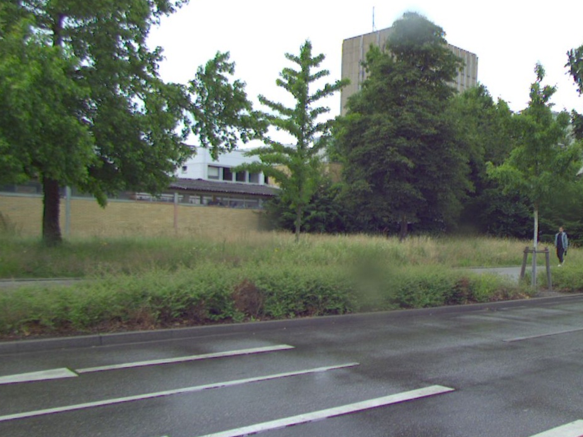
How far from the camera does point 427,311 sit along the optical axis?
12425 mm

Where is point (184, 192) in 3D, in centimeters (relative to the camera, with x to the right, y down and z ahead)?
(-533, -123, 3285)

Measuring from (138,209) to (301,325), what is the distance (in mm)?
22058

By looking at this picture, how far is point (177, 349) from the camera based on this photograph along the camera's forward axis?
32.8ft

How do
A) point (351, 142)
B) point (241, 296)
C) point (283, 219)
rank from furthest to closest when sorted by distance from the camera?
point (283, 219), point (351, 142), point (241, 296)

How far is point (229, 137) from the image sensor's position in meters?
22.7

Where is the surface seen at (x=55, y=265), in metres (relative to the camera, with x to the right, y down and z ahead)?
(-5.58, 1.11, 15.81)

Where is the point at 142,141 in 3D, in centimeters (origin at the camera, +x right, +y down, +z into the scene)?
(-425, -215, 1900)

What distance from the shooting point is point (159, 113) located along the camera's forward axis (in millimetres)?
19776

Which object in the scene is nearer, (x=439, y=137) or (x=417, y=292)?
(x=417, y=292)

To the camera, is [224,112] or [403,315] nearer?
[403,315]

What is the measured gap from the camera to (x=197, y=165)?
5826cm

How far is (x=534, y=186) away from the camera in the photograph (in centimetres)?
1608

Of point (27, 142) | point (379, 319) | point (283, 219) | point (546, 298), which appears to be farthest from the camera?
point (283, 219)

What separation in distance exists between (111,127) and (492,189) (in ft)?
80.1

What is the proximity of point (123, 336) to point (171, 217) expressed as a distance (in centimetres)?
2379

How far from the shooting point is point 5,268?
49.6ft

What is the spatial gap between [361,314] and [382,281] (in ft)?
3.24

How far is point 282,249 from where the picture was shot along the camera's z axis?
805 inches

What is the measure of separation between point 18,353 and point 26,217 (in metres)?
21.6

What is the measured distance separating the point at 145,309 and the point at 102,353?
1.52m

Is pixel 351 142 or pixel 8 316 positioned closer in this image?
pixel 8 316

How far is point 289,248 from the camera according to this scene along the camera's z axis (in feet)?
68.3
